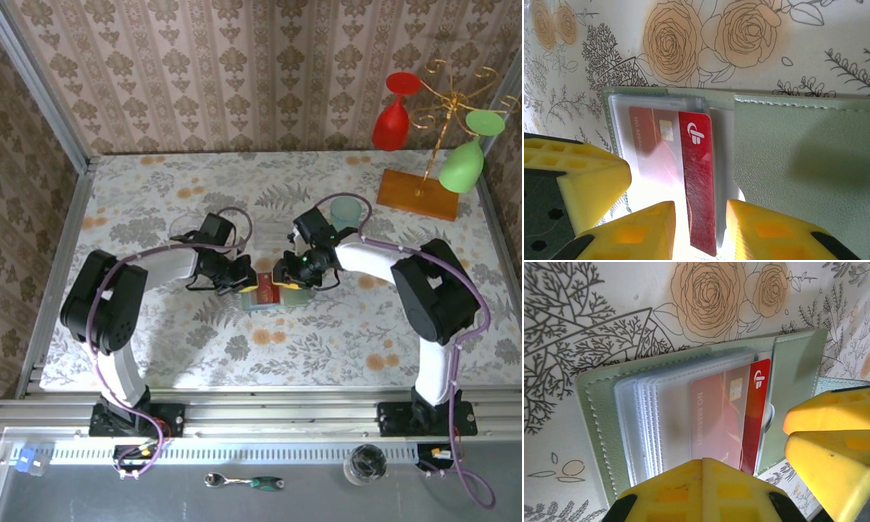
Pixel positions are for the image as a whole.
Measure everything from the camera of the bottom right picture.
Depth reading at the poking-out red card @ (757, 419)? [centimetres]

12.6cm

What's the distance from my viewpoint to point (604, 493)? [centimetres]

9.4cm

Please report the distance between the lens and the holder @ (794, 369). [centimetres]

14.8cm

